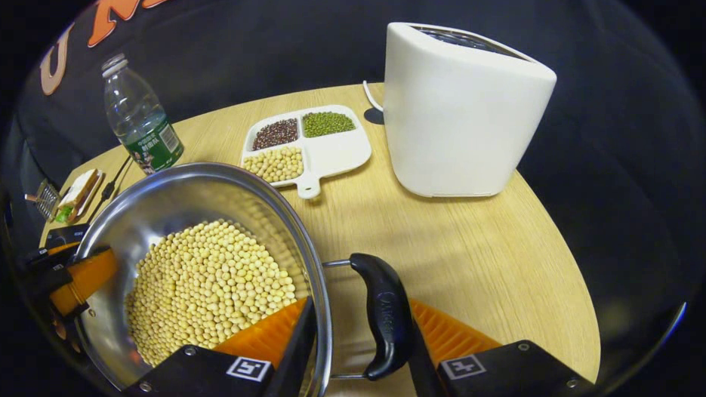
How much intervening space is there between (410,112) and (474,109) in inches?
1.96

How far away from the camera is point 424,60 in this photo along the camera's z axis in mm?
130

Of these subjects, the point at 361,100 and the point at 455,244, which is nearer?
the point at 455,244

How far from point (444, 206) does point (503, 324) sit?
137 millimetres

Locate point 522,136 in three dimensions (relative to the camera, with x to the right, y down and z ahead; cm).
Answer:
(13.9, -5.7, 15.8)

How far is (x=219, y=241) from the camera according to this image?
0.192m

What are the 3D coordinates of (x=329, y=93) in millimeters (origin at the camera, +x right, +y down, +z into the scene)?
(-44, -222, 414)

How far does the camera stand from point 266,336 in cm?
9.1

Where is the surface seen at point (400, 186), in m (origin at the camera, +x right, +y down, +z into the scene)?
(0.049, -0.014, 0.244)

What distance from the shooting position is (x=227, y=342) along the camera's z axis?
0.263 ft

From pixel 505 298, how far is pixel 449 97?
0.597ft

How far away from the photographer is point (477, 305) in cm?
15.6

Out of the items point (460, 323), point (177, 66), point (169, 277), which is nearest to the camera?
point (460, 323)

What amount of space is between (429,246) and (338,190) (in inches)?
4.26

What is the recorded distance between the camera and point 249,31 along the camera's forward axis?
34.1 cm

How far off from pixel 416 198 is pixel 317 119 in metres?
0.189

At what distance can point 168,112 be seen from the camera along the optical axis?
41.2cm

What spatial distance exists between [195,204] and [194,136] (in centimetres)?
25.8

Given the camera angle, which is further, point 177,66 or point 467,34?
point 177,66

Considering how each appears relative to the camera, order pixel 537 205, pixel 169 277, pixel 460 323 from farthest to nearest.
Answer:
pixel 537 205
pixel 169 277
pixel 460 323

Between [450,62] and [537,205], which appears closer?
[450,62]

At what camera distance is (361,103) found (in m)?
0.376

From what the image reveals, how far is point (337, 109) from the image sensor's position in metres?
0.334
